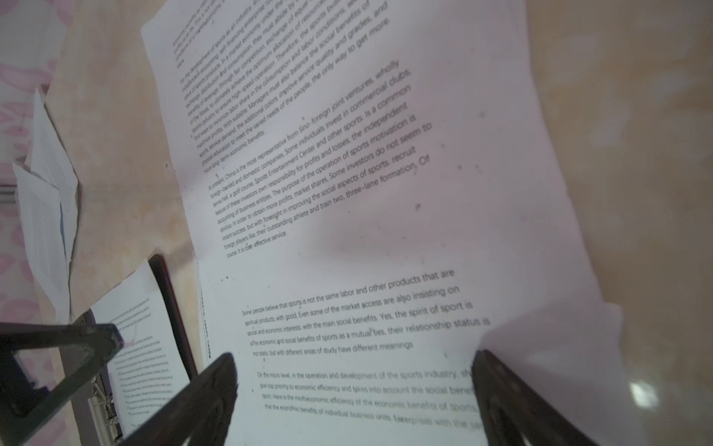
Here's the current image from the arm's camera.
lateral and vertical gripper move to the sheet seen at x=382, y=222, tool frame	Right: 1.4 cm and up: 3.7 cm.
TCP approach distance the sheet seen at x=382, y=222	4.0 cm.
